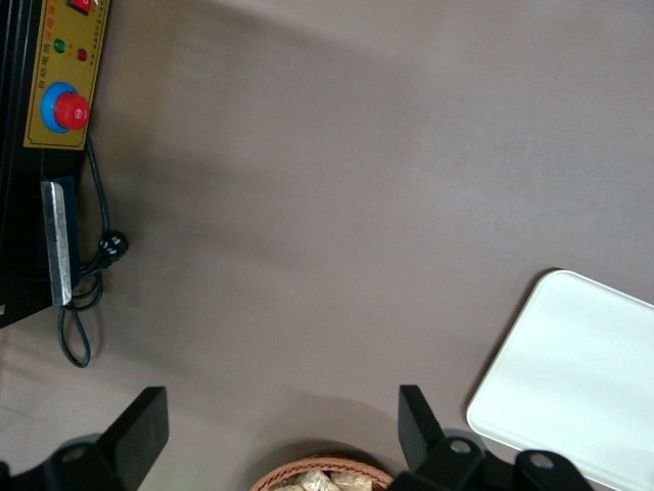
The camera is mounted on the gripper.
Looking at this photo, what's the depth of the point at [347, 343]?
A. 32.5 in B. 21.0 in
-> B. 21.0 in
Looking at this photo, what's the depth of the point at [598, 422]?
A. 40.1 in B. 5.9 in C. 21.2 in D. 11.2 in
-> C. 21.2 in
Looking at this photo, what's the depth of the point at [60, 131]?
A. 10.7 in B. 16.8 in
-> B. 16.8 in
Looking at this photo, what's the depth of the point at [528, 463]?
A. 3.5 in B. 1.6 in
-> A. 3.5 in
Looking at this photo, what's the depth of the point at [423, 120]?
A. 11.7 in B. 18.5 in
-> B. 18.5 in
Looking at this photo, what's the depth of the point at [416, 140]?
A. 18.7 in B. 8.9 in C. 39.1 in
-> A. 18.7 in
